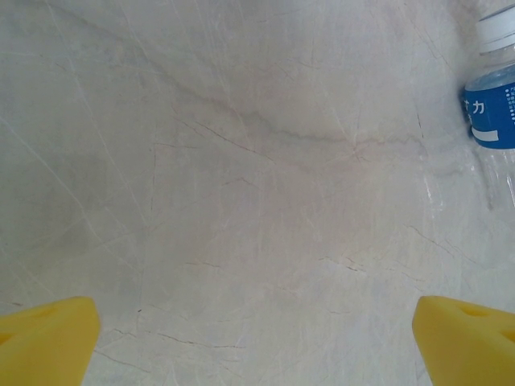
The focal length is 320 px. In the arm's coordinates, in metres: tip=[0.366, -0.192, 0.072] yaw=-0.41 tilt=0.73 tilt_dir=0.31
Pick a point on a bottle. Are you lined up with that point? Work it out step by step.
Bottle: pixel (488, 96)
Where the gripper would land if lowered vertically: (188, 276)
Gap right in the image ≈ 0.212 m
Gap up in the image ≈ 0.103 m
Image right, in the arm's axes = (cos(yaw), sin(yaw)) = (cos(-0.41), sin(-0.41)) = (0.917, -0.399)
Image up, in the arm's axes = (-sin(yaw), cos(yaw)) = (0.399, 0.917)
Move = gap right × image right + gap up × image up = 0.212 × (0.917, -0.399) + 0.103 × (0.399, 0.917) = (0.236, 0.010) m
Goal = tip + move = (0.366, -0.192) + (0.236, 0.010) = (0.602, -0.182) m
Length of the move = √(0.236² + 0.010²) = 0.236 m
Lined up (within 0.02 m)? 0.236 ≥ 0.02, so no
